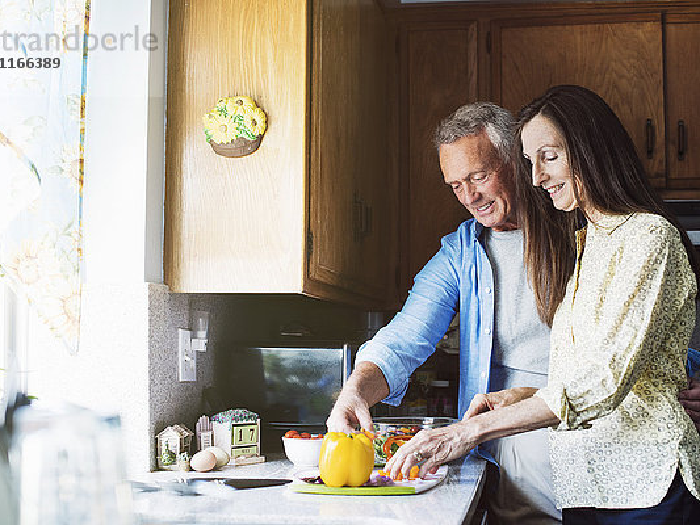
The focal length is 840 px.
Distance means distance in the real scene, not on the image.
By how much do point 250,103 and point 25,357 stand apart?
690 millimetres

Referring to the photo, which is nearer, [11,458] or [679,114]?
[11,458]

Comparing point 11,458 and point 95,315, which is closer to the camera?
point 11,458

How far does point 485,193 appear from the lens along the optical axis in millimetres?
2036

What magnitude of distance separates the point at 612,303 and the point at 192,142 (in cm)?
96

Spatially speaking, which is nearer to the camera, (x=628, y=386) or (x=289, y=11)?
(x=628, y=386)

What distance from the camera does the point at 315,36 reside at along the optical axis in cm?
189

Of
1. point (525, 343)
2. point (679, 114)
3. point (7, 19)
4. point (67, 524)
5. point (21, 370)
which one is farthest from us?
point (679, 114)

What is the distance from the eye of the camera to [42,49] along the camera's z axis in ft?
4.58

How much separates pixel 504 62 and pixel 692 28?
622mm

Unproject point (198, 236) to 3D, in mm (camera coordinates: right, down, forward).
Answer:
(-327, -55, 1833)

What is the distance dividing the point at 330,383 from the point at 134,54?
884 mm

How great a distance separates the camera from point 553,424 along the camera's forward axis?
4.80 feet

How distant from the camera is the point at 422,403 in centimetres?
280

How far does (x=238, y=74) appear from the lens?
1.83m

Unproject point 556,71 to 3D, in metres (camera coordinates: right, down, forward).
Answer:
(0.69, -0.64, 2.82)

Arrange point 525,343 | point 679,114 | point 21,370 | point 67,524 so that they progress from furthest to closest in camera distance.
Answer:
point 679,114 → point 525,343 → point 21,370 → point 67,524

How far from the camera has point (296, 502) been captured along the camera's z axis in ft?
4.69

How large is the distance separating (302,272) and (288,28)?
524 millimetres

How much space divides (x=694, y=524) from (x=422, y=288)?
897 millimetres

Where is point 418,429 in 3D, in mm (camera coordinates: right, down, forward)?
(151, 370, 1863)

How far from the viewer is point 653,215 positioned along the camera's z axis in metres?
1.44

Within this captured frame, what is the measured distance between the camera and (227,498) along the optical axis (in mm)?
1464
